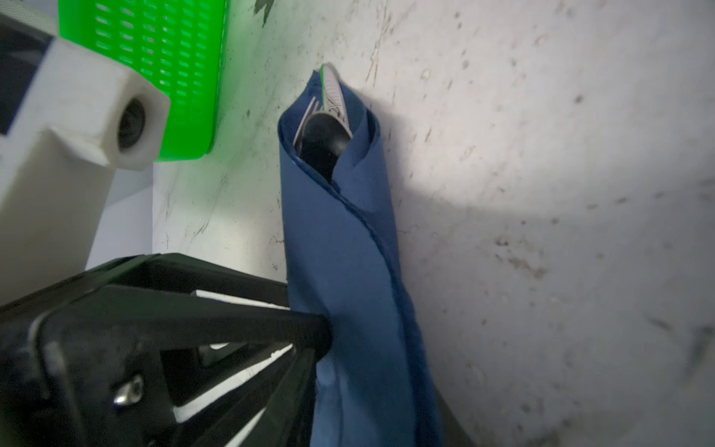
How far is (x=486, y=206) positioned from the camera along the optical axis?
0.08 metres

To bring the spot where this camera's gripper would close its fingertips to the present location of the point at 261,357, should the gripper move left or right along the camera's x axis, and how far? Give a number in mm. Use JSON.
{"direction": "left", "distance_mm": 45}

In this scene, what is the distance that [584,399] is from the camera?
62 millimetres

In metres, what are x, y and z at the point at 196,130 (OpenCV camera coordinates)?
(-0.149, -0.076, 0.238)

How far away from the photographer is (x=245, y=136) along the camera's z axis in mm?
202

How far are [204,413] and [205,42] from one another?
258 mm

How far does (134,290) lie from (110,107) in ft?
0.18

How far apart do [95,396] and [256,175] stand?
14.1cm

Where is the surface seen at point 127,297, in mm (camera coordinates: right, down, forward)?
(-71, 24, 79)

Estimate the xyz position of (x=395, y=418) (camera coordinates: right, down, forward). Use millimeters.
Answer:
(13, 57, 75)

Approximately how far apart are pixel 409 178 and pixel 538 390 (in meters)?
0.07

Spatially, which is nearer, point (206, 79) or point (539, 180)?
point (539, 180)

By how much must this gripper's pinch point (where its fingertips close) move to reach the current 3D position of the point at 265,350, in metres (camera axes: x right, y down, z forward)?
(-0.043, 0.013, 0.032)

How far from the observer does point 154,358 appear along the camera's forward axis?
8.4 cm

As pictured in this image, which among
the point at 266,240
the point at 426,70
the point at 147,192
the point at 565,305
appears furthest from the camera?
the point at 147,192

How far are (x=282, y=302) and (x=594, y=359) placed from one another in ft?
0.38

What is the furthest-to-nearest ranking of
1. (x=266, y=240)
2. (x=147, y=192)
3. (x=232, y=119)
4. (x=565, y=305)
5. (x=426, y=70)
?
(x=147, y=192), (x=232, y=119), (x=266, y=240), (x=426, y=70), (x=565, y=305)

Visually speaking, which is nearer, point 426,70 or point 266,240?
point 426,70

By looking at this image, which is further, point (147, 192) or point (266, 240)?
point (147, 192)

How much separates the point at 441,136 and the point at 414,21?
4.4cm

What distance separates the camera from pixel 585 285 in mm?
61

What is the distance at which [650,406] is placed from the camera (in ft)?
0.18

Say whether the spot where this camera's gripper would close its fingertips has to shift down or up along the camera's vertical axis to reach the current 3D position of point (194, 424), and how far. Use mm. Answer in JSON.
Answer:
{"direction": "down", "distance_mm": 19}

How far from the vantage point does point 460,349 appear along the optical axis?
82 mm

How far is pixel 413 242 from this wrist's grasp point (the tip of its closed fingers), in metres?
0.05

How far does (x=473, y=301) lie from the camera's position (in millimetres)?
80

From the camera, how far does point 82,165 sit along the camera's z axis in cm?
8.6
